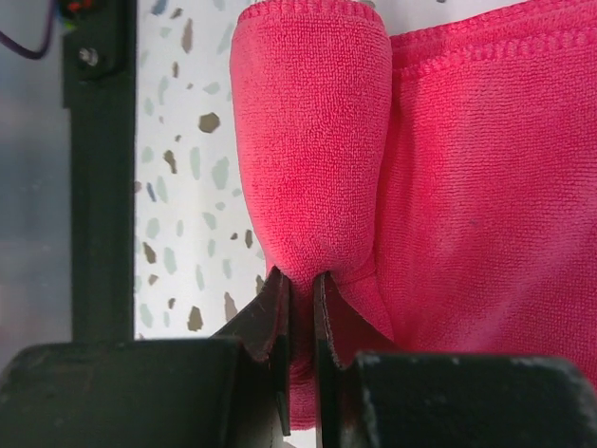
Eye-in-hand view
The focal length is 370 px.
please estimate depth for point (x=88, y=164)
333mm
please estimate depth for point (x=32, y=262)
440mm
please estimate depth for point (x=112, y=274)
316mm
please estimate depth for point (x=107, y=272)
321mm
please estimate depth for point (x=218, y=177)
227mm
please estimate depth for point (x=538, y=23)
113mm
